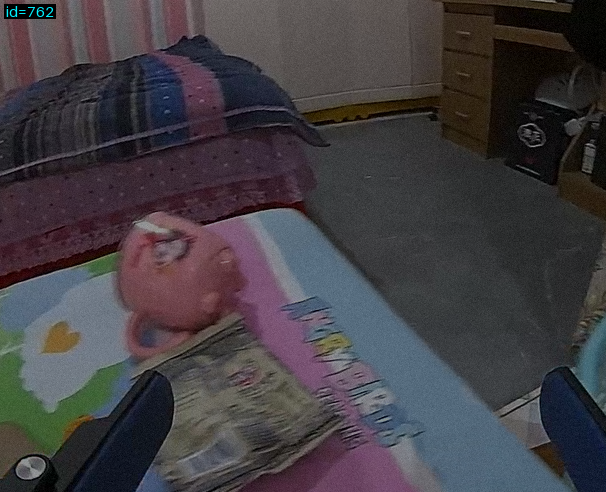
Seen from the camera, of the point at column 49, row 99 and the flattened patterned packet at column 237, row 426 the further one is the point at column 49, row 99.
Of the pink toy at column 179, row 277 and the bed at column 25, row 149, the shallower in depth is the pink toy.
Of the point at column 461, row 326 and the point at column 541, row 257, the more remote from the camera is the point at column 541, row 257.
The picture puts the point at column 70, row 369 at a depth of 0.29 m.
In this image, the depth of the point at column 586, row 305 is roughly 0.72 m.
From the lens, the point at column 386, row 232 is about 1.42 m away.
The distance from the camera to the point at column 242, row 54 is 2.21 m.
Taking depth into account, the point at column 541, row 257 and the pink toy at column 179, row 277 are 1.21 m apart.
